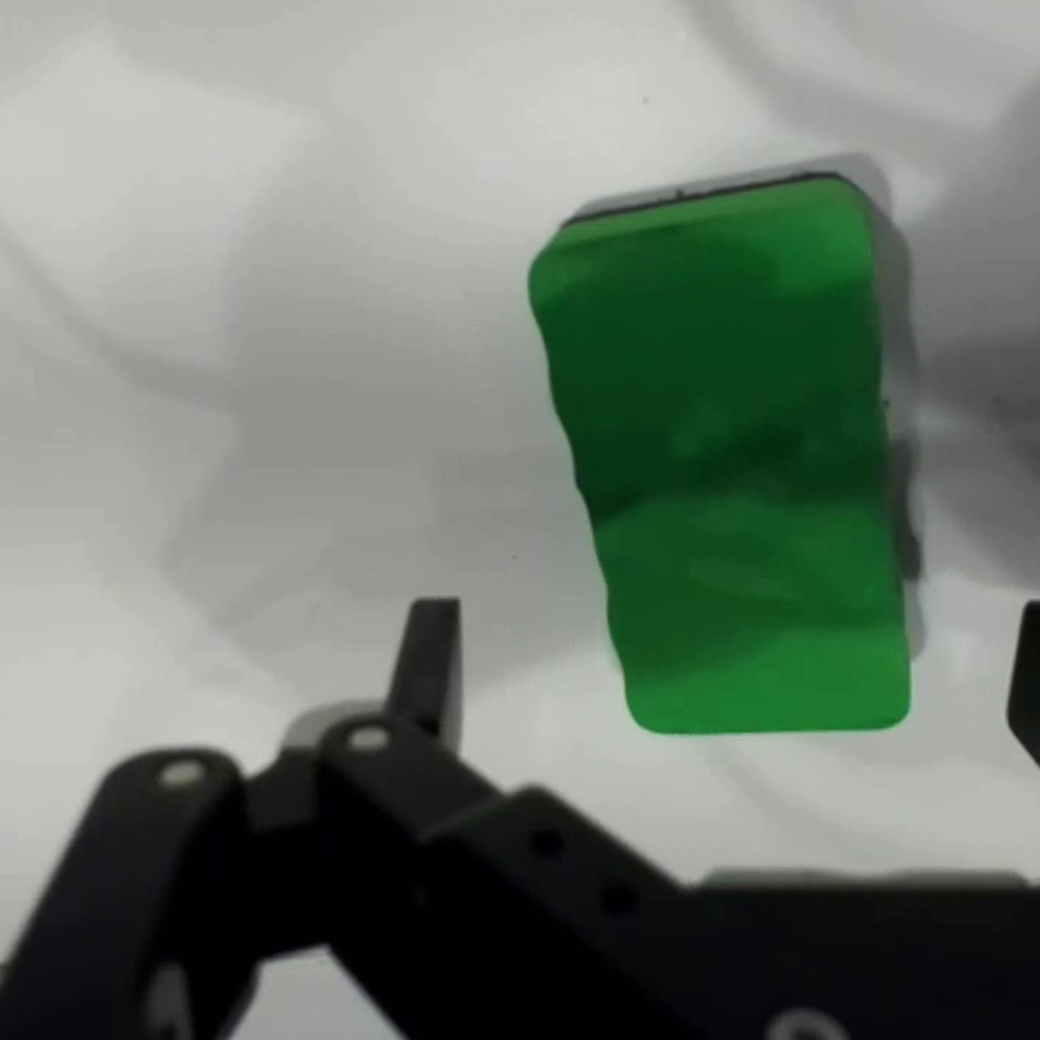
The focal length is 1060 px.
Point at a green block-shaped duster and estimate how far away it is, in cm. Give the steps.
Pixel: (730, 462)
Edge pixels: (579, 493), (913, 435)
Apparent span = sqrt((913 - 579)^2 + (493 - 435)^2) = 339 px
Physical span ≈ 6.0 cm
Distance from the camera = focal length * physical span / apparent span = 1060 * 6.0 / 339 = 18.8 cm
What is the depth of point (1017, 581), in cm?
19.7
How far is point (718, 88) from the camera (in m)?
0.168
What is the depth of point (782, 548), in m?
0.186
